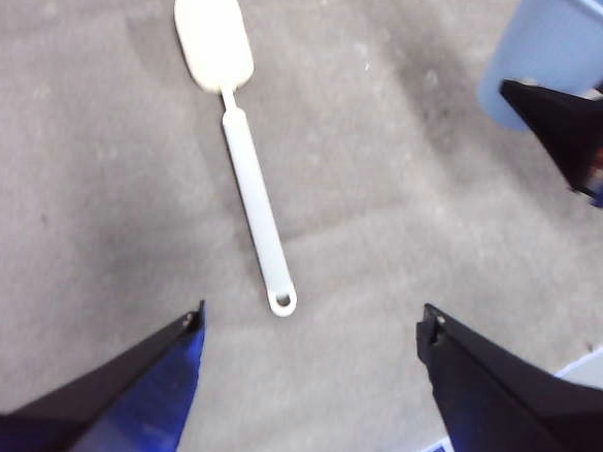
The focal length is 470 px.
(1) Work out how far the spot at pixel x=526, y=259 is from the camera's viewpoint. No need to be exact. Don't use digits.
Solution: four hundred twelve millimetres
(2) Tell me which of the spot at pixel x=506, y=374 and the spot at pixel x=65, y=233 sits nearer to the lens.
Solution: the spot at pixel x=506, y=374
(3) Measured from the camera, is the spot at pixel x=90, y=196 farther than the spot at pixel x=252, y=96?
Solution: no
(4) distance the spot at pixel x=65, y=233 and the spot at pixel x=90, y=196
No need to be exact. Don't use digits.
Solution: thirty-two millimetres
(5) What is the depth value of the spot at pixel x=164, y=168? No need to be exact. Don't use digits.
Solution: three hundred sixty-eight millimetres
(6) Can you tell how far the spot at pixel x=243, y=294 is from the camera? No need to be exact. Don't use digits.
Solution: three hundred forty-two millimetres
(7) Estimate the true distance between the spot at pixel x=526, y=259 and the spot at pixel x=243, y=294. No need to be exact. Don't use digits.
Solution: two hundred fifty-two millimetres
